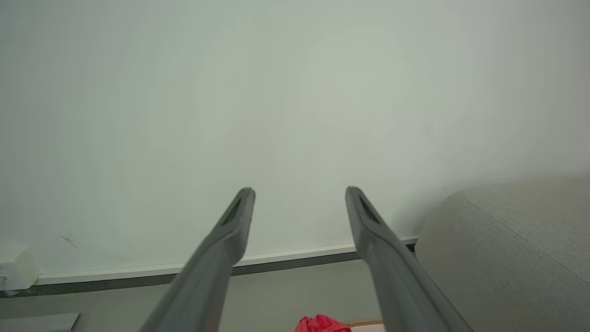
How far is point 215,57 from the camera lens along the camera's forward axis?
0.414 m

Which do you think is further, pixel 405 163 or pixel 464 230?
pixel 405 163

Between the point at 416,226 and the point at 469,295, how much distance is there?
1.003 ft

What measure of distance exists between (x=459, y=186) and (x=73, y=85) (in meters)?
1.006

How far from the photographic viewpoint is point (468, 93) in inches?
22.12

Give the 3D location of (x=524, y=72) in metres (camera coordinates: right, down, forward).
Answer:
(0.613, -0.277, 0.563)

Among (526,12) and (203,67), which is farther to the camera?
(526,12)

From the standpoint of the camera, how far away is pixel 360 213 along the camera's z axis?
89 millimetres

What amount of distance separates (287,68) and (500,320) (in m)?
0.639

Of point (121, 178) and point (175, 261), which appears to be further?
point (175, 261)

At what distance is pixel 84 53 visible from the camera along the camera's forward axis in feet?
1.202

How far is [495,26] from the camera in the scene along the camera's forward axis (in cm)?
49.4

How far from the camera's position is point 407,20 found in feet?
1.488

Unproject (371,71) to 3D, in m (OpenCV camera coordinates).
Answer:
(0.166, -0.230, 0.487)

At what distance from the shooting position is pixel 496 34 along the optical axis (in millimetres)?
502

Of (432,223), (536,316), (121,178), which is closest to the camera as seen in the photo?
(536,316)

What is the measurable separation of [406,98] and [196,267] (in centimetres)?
59.2

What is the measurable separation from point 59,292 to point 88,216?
0.266m

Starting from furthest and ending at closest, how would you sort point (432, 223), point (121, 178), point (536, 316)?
point (432, 223), point (121, 178), point (536, 316)

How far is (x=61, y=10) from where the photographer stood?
1.094ft

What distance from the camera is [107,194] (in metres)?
0.484

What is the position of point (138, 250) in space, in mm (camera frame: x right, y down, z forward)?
(-405, 191, 565)

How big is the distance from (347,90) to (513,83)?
47.9 centimetres
